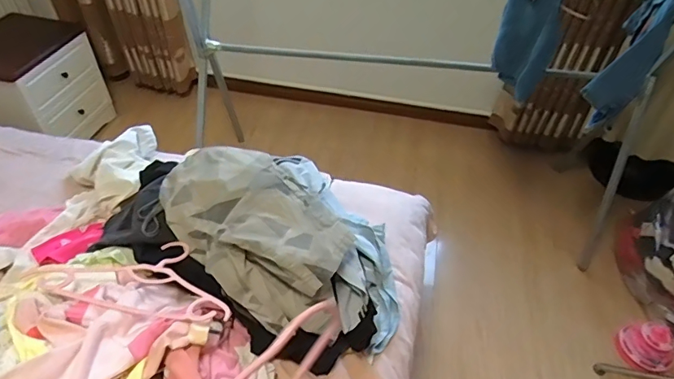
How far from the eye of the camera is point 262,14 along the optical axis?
217.0 centimetres

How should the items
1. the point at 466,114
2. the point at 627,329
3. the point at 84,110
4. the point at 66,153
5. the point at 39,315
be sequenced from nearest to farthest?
1. the point at 39,315
2. the point at 66,153
3. the point at 627,329
4. the point at 84,110
5. the point at 466,114

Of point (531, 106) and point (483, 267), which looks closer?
point (483, 267)

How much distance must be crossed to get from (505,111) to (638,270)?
2.947 ft

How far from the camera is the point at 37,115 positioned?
179.7 cm

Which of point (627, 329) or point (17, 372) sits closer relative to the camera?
point (17, 372)

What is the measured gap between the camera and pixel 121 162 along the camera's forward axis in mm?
1277

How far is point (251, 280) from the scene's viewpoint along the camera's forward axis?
85.6cm

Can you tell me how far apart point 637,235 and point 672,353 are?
0.454 meters

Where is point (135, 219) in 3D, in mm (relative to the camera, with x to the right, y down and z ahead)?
(-444, 65, 1003)

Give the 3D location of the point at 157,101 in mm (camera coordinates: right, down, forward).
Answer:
(-954, -469, 2419)

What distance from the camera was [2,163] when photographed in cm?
146.4

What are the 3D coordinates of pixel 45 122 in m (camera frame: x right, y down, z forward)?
(-1.191, -0.274, 1.858)

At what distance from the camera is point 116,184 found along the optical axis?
122.2 cm

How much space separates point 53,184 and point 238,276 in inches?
34.48

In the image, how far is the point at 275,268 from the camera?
0.863 m

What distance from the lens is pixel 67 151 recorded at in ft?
4.840

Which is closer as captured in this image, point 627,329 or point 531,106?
point 627,329

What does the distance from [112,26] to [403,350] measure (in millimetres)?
2053

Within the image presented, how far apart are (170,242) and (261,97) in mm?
1758

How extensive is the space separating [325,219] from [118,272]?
0.435m

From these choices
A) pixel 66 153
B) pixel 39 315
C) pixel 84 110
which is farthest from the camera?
pixel 84 110

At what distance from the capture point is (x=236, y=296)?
2.809 feet
